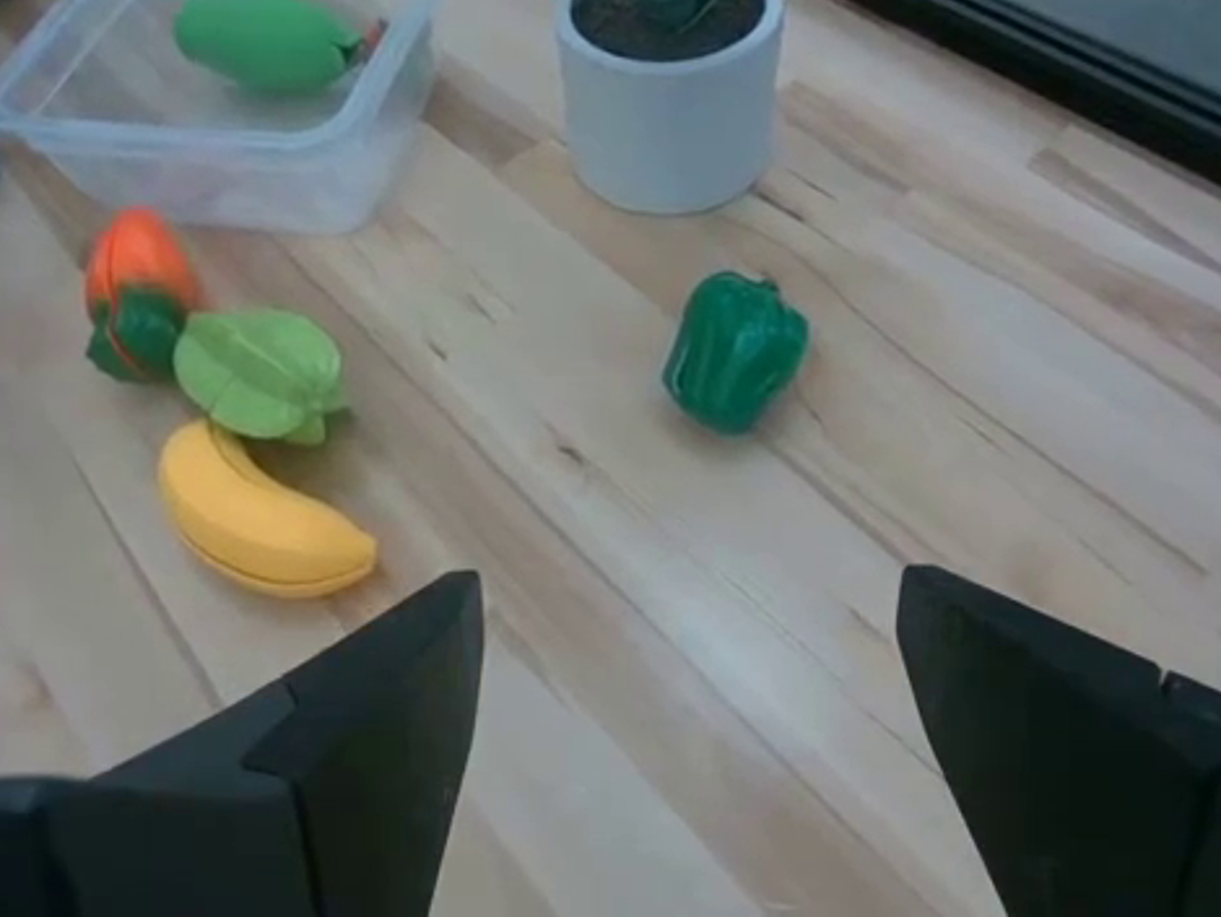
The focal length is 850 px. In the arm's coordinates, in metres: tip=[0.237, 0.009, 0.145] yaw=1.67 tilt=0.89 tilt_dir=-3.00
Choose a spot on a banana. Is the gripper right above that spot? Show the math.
Banana: pixel (266, 536)
Spot straight below the gripper: (677, 796)
Gap right in the picture ≈ -0.133 m
Gap up in the picture ≈ 0.077 m
Picture right, in the arm's axes = (cos(yaw), sin(yaw)) = (cos(1.67), sin(1.67)) = (-0.099, 0.995)
Picture up, in the arm's axes = (-sin(yaw), cos(yaw)) = (-0.995, -0.099)
Move = gap right × picture right + gap up × picture up = -0.133 × (-0.099, 0.995) + 0.077 × (-0.995, -0.099) = (-0.063, -0.140) m
Target = tip + move = (0.237, 0.009) + (-0.063, -0.140) = (0.174, -0.131) m
Length of the move = √((-0.063)² + (-0.140)²) = 0.154 m
Lined up (within 0.02 m)? 0.154 ≥ 0.02, so no
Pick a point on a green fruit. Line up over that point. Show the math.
Green fruit: pixel (261, 35)
Spot straight below the gripper: (677, 796)
Gap right in the picture ≈ -0.193 m
Gap up in the picture ≈ 0.344 m
Picture right, in the arm's axes = (cos(yaw), sin(yaw)) = (cos(1.67), sin(1.67)) = (-0.099, 0.995)
Picture up, in the arm's axes = (-sin(yaw), cos(yaw)) = (-0.995, -0.099)
Move = gap right × picture right + gap up × picture up = -0.193 × (-0.099, 0.995) + 0.344 × (-0.995, -0.099) = (-0.323, -0.226) m
Target = tip + move = (0.237, 0.009) + (-0.323, -0.226) = (-0.086, -0.217) m
Length of the move = √((-0.323)² + (-0.226)²) = 0.394 m
Already lined up (within 0.02 m)? 0.394 ≥ 0.02, so no
